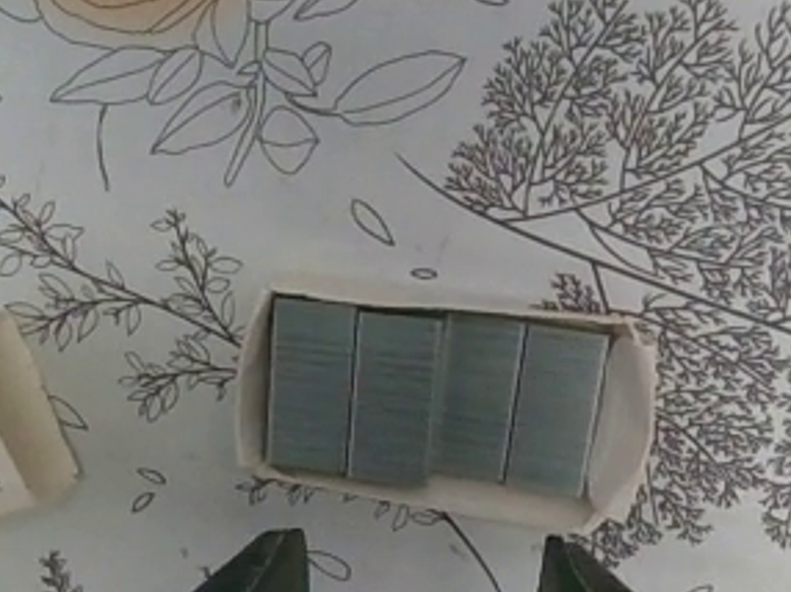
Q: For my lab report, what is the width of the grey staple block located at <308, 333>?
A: 1.3 centimeters
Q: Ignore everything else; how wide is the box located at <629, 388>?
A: 3.5 centimeters
